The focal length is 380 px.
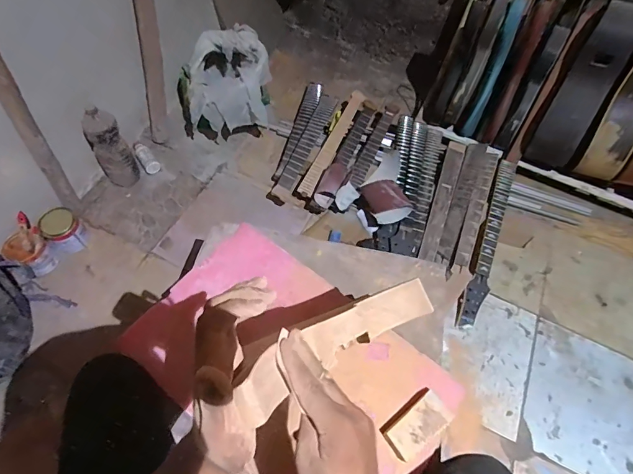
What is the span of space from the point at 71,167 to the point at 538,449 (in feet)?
5.375

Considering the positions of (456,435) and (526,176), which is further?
(526,176)

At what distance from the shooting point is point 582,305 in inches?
48.41

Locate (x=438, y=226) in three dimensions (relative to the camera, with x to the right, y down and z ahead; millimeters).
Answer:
(397, -36, 1242)

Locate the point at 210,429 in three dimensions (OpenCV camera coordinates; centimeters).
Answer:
(-7.0, 12.7, 24.6)

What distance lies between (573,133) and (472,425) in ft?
3.168

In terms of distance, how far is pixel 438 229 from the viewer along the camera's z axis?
1.236 m

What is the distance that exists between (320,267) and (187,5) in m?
1.068

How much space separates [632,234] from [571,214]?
9.55 inches

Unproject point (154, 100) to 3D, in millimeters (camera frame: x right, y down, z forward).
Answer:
(-585, -494, 1346)

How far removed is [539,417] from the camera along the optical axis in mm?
1048

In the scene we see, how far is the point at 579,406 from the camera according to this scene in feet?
3.542

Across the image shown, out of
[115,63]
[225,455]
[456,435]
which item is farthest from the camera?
[115,63]

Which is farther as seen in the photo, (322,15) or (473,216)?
(322,15)

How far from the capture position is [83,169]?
1272 millimetres

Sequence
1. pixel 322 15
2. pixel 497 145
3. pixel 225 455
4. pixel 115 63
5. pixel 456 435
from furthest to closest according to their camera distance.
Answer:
pixel 322 15
pixel 497 145
pixel 115 63
pixel 456 435
pixel 225 455

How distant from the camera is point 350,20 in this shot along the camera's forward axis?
1.670m

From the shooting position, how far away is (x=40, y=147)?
100.6 cm

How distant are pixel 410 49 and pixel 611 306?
48.06 inches

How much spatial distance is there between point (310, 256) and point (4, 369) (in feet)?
2.843

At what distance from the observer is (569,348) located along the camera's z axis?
45.08 inches

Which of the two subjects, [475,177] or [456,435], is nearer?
[456,435]

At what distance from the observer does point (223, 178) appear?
138.5 cm
